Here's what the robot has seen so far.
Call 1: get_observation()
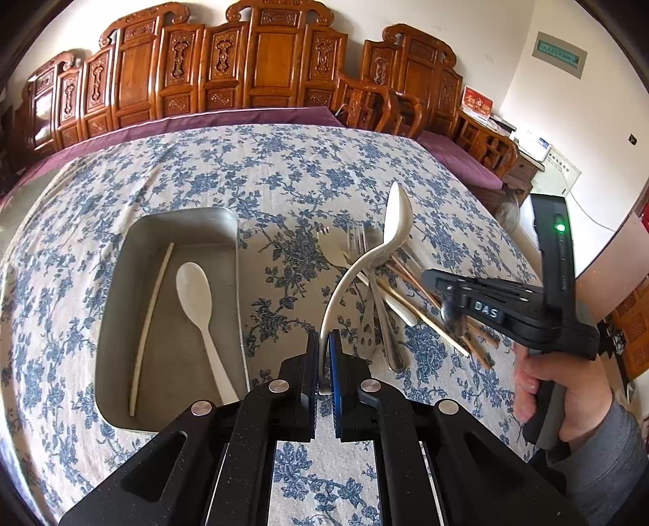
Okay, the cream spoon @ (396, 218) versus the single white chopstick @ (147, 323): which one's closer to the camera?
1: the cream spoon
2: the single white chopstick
1
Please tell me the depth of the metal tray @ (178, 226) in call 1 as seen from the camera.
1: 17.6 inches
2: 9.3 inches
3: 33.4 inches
2
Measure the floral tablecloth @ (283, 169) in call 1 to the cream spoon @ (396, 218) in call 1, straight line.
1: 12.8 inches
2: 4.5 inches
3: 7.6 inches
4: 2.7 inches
1
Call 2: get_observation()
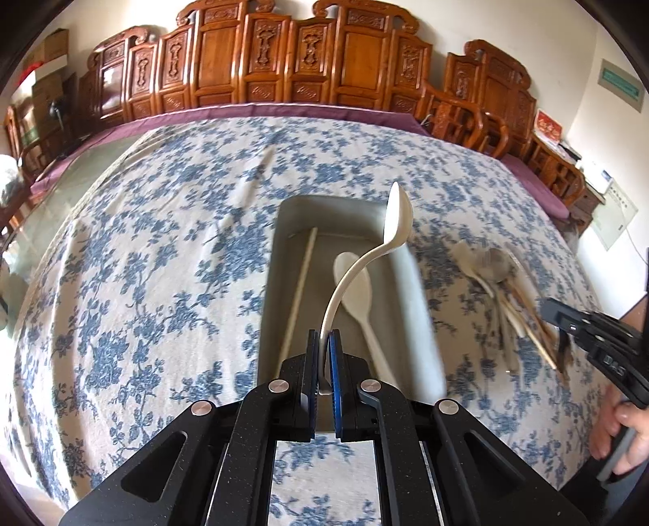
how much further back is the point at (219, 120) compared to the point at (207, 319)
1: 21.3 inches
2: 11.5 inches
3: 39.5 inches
2
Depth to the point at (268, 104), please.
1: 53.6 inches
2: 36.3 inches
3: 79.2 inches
2
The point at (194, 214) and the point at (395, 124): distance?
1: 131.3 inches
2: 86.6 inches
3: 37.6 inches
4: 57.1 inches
3
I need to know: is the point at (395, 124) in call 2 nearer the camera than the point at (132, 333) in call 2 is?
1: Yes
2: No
2
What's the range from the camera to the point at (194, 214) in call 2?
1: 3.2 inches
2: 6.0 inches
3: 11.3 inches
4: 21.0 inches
3
